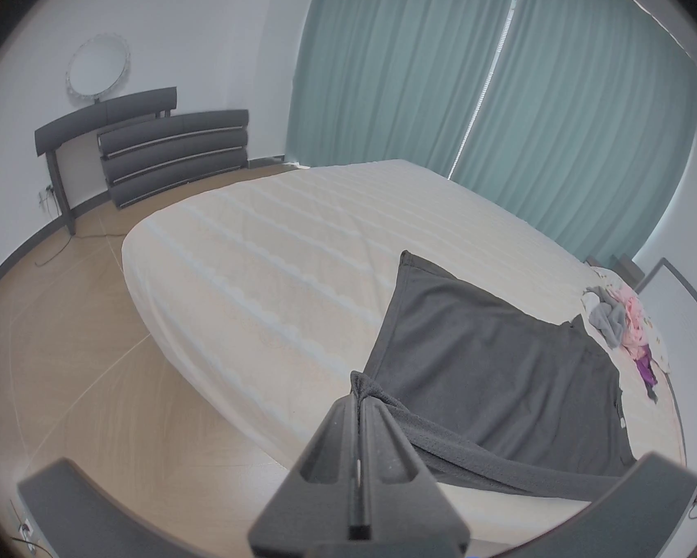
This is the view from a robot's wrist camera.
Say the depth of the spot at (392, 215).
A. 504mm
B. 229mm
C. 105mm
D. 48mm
A

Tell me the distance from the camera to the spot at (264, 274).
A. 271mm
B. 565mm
A

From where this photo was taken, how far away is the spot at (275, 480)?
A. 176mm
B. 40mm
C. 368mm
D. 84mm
C

